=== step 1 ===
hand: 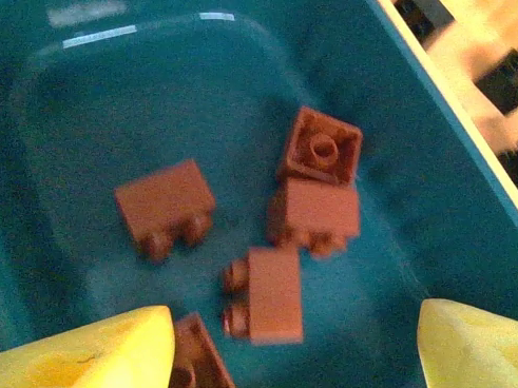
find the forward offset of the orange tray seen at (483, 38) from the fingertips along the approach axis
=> Approximately 23.9 cm.
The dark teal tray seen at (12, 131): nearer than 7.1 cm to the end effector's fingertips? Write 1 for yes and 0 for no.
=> 0
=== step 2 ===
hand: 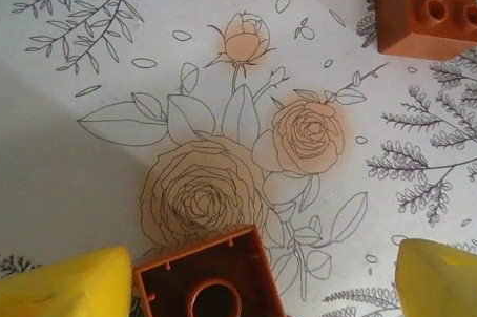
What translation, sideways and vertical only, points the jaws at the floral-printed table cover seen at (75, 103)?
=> 5.6 cm left, 2.2 cm up.
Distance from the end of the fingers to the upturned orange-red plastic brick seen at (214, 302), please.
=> Approximately 2.4 cm.
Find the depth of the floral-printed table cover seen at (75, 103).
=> Approximately 12.1 cm.
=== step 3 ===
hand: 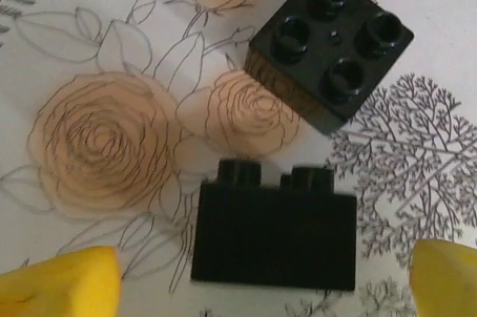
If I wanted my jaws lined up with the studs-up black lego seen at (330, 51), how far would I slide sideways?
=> 1.6 cm right.
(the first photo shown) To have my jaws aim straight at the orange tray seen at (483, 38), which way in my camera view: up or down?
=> Up.
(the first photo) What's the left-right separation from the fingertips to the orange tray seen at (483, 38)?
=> 13.8 cm right.
